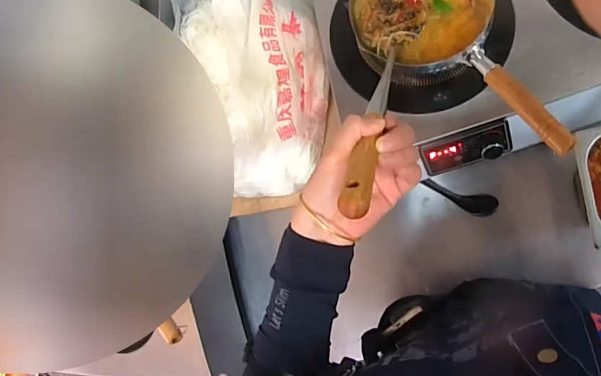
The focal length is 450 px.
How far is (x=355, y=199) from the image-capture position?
0.299 meters

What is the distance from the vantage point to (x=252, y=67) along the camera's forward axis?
22.73 inches

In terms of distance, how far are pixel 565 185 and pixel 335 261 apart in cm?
49.5

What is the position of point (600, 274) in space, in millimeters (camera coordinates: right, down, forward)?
(470, 166, 599)

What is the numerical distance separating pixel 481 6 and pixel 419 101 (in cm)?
24.6

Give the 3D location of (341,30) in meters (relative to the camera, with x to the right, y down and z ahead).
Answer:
(0.062, -0.248, 0.675)

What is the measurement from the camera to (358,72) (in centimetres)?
64.3

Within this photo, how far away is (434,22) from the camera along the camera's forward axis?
21.73 inches

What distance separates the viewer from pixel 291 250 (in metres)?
0.377

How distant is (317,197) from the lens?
362mm

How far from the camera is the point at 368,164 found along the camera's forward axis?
0.326 meters

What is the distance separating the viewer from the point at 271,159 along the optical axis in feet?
2.208

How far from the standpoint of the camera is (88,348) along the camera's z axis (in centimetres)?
76.7

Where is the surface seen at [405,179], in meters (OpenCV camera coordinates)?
(0.090, -0.007, 0.381)
